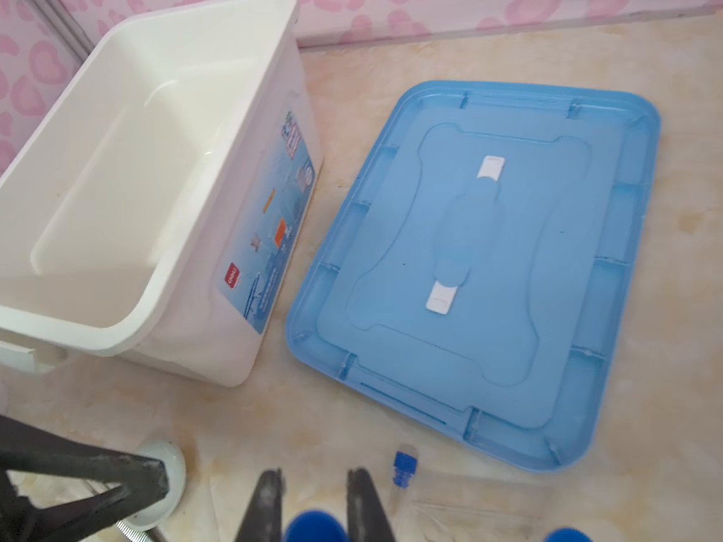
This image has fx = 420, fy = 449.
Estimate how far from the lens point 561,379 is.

32.3 centimeters

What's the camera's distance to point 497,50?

50.8 centimeters

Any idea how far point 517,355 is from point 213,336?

23.0 centimeters

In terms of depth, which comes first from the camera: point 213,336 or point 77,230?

point 213,336

